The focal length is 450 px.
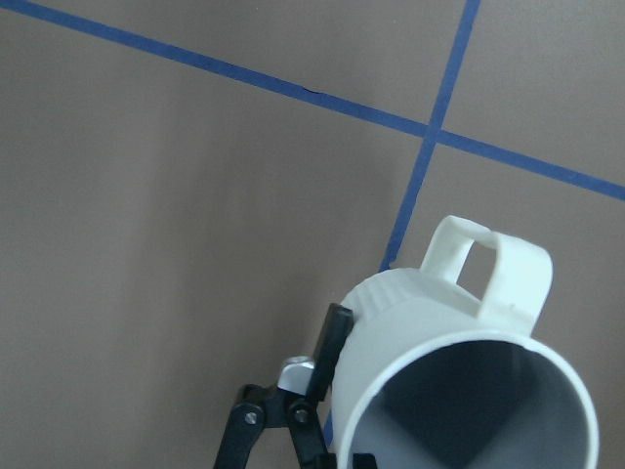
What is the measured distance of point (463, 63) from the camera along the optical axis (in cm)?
33.0

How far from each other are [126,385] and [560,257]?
354 millimetres

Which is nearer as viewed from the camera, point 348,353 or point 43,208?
point 348,353

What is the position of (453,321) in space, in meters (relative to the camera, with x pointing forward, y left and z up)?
(0.156, -0.048, -0.029)

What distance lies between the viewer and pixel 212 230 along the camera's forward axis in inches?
13.81

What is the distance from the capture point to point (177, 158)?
13.61 inches

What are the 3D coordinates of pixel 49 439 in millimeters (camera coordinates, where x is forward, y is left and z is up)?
(375, 219, -168)

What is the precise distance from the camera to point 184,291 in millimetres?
357

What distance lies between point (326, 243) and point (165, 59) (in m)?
0.183

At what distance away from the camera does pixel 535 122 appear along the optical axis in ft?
1.092

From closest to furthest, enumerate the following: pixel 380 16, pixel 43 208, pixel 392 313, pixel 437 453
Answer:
pixel 392 313 → pixel 437 453 → pixel 380 16 → pixel 43 208

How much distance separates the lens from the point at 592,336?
0.349m

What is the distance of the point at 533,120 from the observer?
1.092 ft

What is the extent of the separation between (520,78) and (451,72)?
0.050m

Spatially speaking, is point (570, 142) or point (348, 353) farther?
point (570, 142)

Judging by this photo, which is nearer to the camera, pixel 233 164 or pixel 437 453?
pixel 437 453

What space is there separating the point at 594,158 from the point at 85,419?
1.468ft

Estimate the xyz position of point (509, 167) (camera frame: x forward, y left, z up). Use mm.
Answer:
(337, -146, 52)

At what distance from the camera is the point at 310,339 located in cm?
35.7

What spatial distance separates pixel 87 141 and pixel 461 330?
0.314 m

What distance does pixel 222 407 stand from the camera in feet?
1.203

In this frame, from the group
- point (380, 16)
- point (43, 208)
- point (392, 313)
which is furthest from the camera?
point (43, 208)

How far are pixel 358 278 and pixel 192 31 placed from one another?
222 mm
